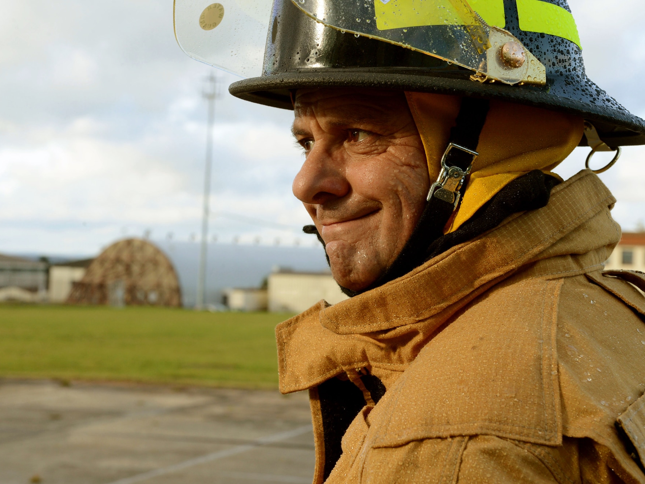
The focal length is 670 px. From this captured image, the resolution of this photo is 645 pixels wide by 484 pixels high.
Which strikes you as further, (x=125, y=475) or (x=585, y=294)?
(x=125, y=475)

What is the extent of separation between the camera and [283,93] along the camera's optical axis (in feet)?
6.64

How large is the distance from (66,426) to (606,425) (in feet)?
30.8

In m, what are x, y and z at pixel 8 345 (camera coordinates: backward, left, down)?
(-19.53, 9.06, 2.97)

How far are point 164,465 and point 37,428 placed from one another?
8.91ft

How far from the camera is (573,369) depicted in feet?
3.33

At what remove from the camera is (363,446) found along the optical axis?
1065 mm

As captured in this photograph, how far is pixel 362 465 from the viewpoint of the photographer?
39.9 inches

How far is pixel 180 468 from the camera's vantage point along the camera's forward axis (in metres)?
7.19

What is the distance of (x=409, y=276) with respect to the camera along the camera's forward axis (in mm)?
1254

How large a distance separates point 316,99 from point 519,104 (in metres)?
0.45

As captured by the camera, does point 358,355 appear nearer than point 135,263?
Yes

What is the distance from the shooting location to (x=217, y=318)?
1382 inches

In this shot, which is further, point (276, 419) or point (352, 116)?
point (276, 419)

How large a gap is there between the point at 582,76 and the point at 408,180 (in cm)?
48

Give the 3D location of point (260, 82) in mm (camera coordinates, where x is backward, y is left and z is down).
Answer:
(-1664, 154, -396)

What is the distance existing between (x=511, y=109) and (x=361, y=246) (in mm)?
428

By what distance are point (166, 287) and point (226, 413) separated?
3668 cm

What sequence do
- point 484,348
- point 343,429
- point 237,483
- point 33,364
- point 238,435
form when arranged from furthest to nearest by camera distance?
point 33,364 > point 238,435 > point 237,483 > point 343,429 > point 484,348

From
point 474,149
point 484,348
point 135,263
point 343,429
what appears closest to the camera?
point 484,348

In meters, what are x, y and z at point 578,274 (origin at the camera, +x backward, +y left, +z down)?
(-1.28, -0.49, 0.06)

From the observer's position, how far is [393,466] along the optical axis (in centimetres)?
96

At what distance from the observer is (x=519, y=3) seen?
4.60ft
